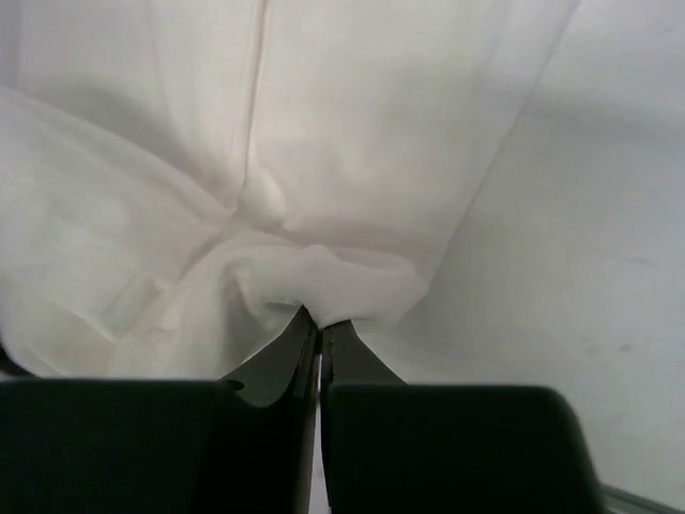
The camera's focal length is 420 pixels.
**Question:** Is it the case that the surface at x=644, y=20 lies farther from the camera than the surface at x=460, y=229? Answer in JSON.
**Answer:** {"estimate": false}

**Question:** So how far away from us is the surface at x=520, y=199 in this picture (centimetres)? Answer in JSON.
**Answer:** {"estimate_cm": 19.4}

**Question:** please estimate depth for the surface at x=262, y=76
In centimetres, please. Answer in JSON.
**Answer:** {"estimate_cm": 20.0}

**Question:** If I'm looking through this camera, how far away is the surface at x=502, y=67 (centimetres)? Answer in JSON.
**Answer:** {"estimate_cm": 17.0}

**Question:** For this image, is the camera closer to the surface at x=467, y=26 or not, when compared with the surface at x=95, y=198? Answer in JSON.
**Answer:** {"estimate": true}

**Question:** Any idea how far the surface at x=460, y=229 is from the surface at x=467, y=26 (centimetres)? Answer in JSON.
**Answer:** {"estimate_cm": 9.0}

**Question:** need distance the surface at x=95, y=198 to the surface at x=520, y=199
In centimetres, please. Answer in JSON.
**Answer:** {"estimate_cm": 20.9}

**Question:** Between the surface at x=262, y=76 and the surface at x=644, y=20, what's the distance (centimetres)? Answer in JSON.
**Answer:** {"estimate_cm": 15.6}

